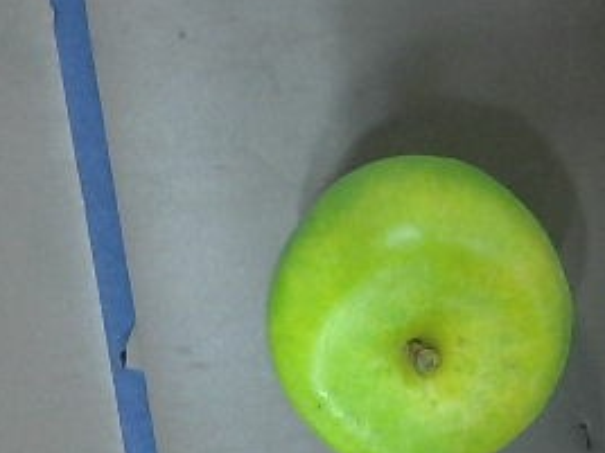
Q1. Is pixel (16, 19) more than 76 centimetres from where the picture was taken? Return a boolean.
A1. false

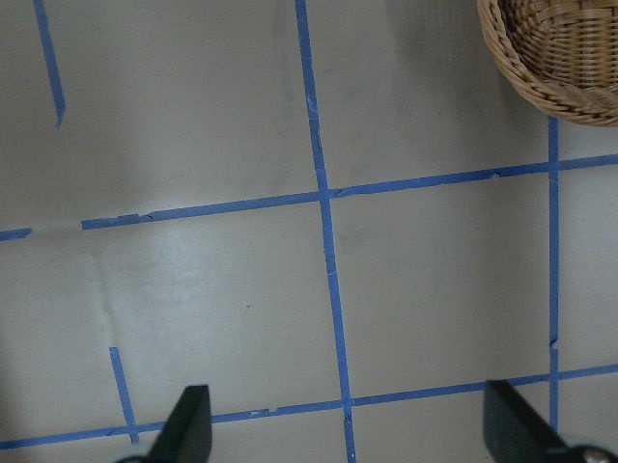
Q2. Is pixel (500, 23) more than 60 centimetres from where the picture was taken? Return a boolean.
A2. false

